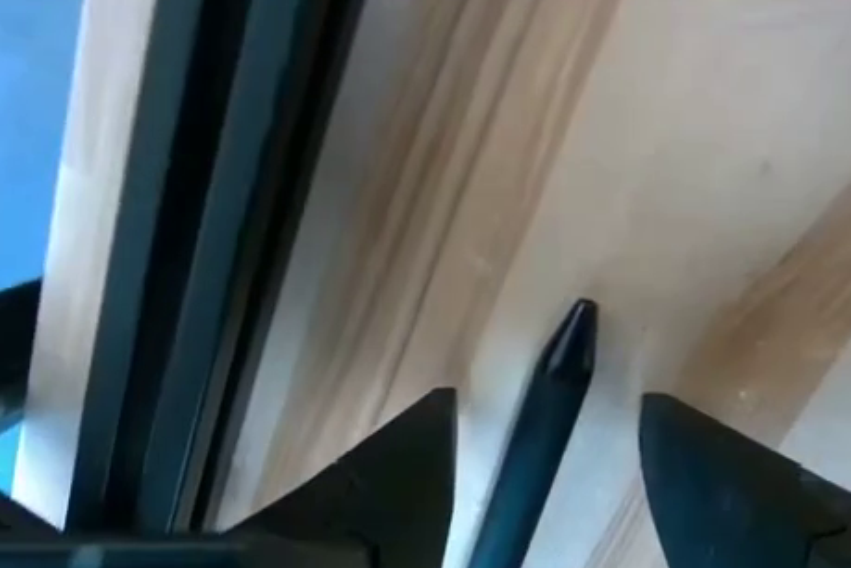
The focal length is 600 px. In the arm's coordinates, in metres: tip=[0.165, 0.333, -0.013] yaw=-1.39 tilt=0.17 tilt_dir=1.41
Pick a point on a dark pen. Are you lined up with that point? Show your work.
Dark pen: pixel (538, 422)
Where the gripper would land: (560, 420)
Gap right in the image ≈ -0.004 m
Gap up in the image ≈ 0.000 m
Image right, in the arm's axes = (cos(yaw), sin(yaw)) = (cos(-1.39), sin(-1.39)) = (0.180, -0.984)
Image up, in the arm's axes = (-sin(yaw), cos(yaw)) = (0.984, 0.180)
Move = gap right × image right + gap up × image up = -0.004 × (0.180, -0.984) + 0.000 × (0.984, 0.180) = (-0.001, 0.004) m
Goal = tip + move = (0.165, 0.333) + (-0.001, 0.004) = (0.164, 0.337) m
Length of the move = √((-0.001)² + 0.004²) = 0.004 m
Lined up (within 0.02 m)? 0.004 < 0.02, so yes
